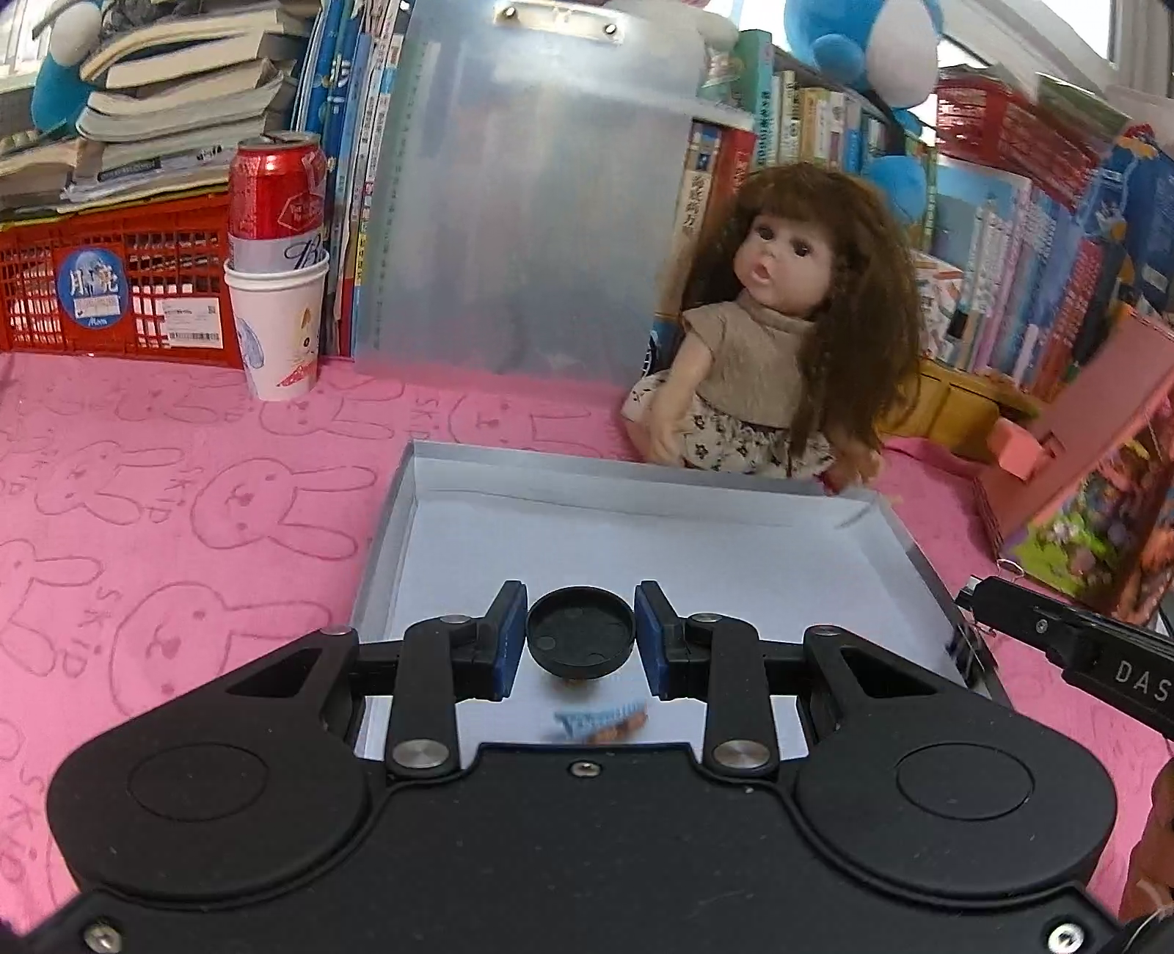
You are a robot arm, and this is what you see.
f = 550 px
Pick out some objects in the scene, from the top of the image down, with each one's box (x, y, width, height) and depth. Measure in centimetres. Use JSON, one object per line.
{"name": "blue plush toy", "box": [784, 0, 159, 222], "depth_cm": 33.2}
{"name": "book", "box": [302, 0, 47, 135], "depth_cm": 28.2}
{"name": "book", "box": [733, 30, 43, 138], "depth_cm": 34.4}
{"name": "book", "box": [777, 70, 25, 94], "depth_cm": 39.4}
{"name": "book", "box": [827, 91, 19, 79], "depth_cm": 39.9}
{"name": "book", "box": [656, 121, 66, 197], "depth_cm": 36.2}
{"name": "book", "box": [703, 128, 53, 102], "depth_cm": 36.5}
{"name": "red soda can", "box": [228, 131, 99, 143], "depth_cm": 25.7}
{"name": "doll with brown hair", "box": [622, 163, 298, 327], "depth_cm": 33.7}
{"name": "white paper cup", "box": [225, 255, 104, 146], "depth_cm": 31.1}
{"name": "white tray", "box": [352, 443, 615, 322], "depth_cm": 28.3}

